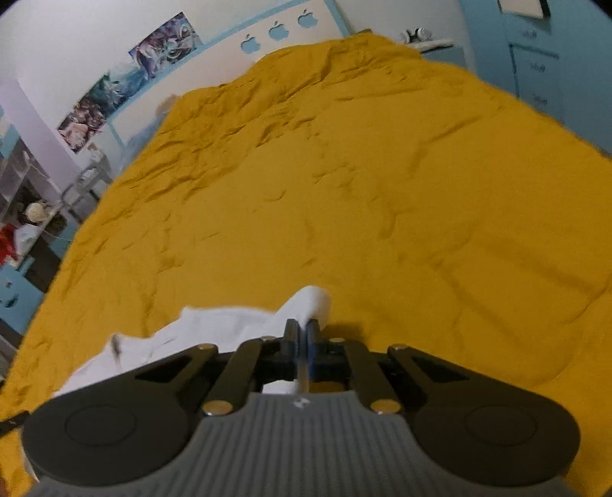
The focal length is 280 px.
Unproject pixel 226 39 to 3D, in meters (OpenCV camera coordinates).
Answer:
(-0.401, -1.173, 1.165)

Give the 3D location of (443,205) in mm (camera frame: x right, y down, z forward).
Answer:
(127, -48, 231)

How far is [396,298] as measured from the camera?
193 mm

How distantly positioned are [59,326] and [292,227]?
664mm

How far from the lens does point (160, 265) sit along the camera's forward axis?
425mm

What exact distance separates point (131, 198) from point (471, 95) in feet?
3.544

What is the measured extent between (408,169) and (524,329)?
0.707 feet

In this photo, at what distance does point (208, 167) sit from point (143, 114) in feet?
3.919

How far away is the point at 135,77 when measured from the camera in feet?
4.130

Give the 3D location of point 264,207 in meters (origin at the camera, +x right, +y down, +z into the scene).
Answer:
(-0.049, -0.068, 0.375)

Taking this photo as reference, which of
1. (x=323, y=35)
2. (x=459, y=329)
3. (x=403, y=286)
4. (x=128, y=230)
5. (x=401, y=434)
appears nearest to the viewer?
(x=401, y=434)

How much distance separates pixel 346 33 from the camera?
1.135 m

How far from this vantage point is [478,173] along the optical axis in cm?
23.7

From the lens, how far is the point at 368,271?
222 millimetres

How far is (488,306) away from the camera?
154mm

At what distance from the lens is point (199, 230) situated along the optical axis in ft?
1.416

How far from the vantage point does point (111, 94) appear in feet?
4.265

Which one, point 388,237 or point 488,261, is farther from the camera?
point 388,237

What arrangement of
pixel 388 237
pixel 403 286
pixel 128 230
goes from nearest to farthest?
pixel 403 286 → pixel 388 237 → pixel 128 230

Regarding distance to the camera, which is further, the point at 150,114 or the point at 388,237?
the point at 150,114

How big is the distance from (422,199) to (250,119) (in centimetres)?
79.0

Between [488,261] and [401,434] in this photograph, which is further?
[488,261]

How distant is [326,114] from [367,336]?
513 millimetres
